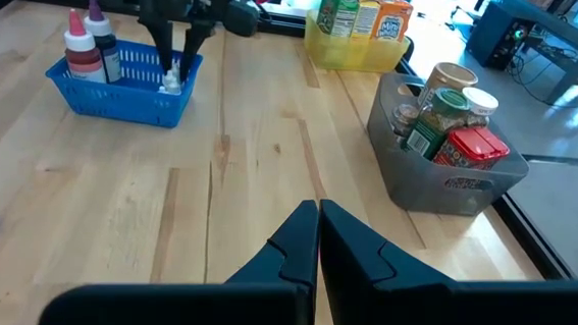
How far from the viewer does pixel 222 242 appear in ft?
1.048

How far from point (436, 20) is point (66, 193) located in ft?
13.829

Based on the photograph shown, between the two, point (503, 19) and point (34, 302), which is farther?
point (503, 19)

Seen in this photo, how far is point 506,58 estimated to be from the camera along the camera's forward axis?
313.0cm

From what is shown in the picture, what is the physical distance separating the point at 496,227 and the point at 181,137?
0.405m

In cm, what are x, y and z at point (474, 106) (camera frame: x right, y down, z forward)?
(21.8, -6.6, 38.4)

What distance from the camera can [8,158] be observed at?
1.127 ft

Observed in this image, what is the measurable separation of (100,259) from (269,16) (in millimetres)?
593

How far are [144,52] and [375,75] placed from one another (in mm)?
414

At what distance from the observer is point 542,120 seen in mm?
2582

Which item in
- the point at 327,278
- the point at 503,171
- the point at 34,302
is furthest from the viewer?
the point at 503,171

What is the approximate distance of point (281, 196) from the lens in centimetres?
37.7

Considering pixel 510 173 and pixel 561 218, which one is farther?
pixel 561 218

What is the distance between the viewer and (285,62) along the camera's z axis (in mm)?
618

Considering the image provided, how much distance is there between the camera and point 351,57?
621 millimetres

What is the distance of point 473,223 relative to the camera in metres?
0.399

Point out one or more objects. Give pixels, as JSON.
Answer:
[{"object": "basket", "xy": [121, 87]}]

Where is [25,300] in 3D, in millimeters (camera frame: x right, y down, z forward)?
(-200, 105, 253)
